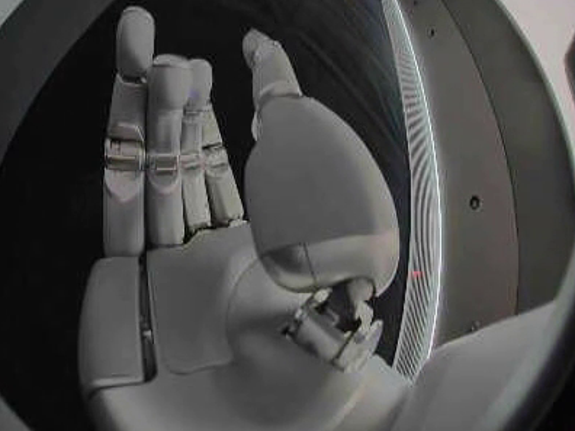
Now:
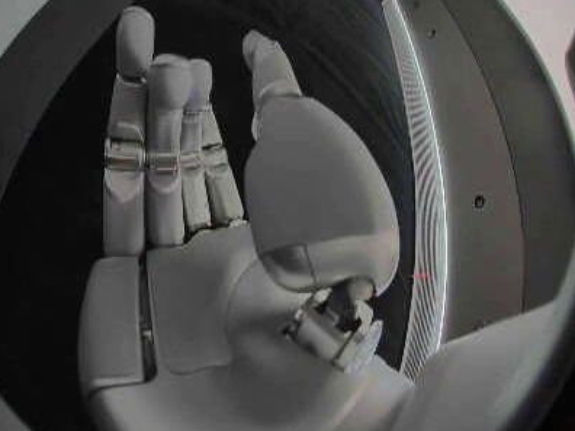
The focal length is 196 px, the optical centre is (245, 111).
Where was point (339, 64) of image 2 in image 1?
[337, 59]
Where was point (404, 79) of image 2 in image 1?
[402, 77]
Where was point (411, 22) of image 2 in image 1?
[410, 21]
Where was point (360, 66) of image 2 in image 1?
[358, 62]
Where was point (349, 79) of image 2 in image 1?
[346, 74]
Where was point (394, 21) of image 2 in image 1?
[393, 19]
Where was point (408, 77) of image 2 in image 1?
[407, 77]
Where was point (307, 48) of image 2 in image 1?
[305, 42]
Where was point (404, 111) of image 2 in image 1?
[402, 110]
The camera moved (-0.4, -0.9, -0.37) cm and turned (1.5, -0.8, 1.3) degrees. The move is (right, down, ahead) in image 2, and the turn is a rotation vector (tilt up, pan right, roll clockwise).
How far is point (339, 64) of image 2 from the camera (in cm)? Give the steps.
Same point in image 1: (337, 59)
Lens distortion: too large to triangulate
Depth by eye: about 111.8 cm
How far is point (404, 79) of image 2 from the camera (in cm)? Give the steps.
Same point in image 1: (402, 77)
Lens distortion: too large to triangulate
Depth by eye: about 157.3 cm
